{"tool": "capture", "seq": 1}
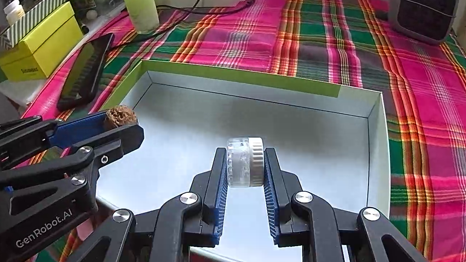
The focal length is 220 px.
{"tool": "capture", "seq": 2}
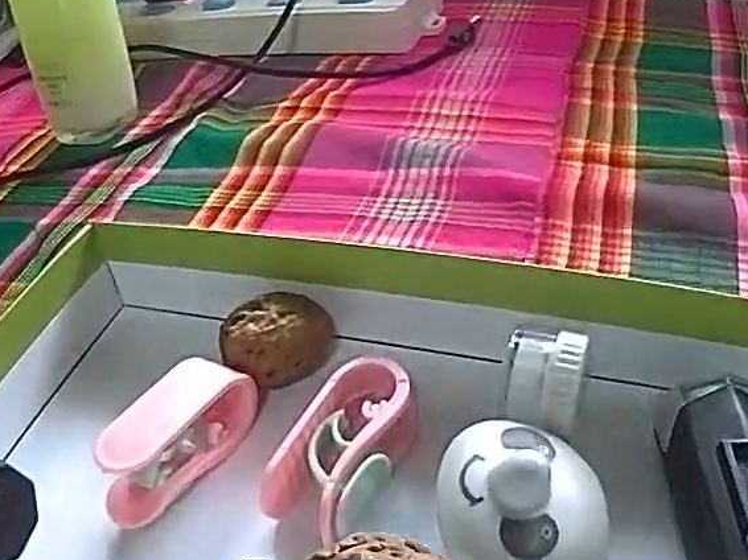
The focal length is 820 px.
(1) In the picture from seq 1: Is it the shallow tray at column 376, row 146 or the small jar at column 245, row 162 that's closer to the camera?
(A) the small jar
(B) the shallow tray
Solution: A
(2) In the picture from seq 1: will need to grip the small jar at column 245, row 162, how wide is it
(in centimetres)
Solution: 1.8 centimeters
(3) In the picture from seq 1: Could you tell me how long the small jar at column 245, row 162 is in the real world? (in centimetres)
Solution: 2.6 centimeters
